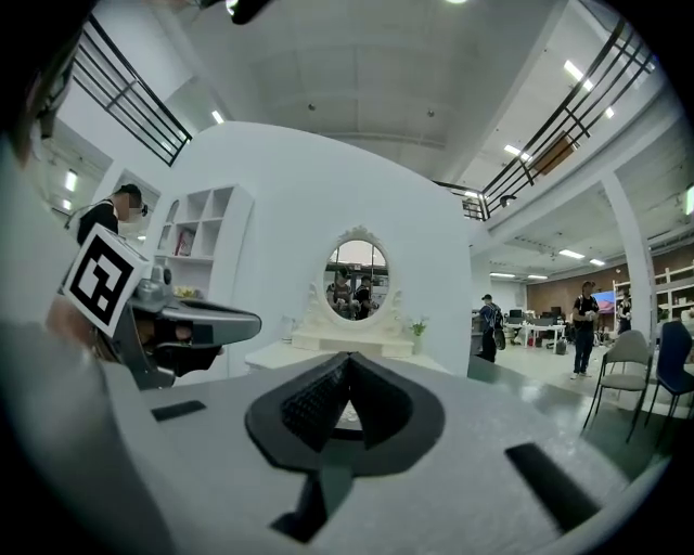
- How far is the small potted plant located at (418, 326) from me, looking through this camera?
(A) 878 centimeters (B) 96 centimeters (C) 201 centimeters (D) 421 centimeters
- B
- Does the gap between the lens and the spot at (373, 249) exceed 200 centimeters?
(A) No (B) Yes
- A
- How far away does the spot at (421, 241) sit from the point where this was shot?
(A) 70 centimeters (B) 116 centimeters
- B
